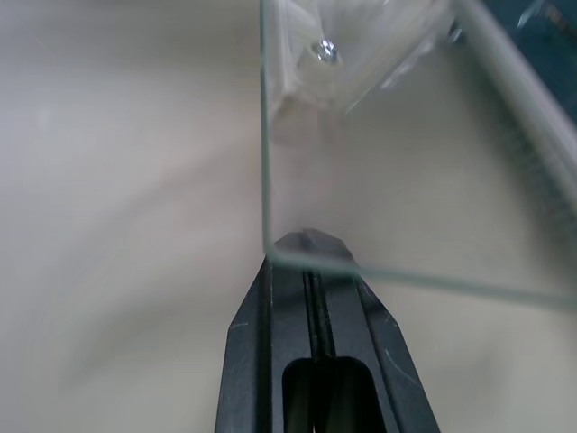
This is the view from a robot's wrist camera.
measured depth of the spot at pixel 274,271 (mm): 73
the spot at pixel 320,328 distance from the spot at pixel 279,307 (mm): 9
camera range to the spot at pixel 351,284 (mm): 71
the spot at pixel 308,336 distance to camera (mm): 62
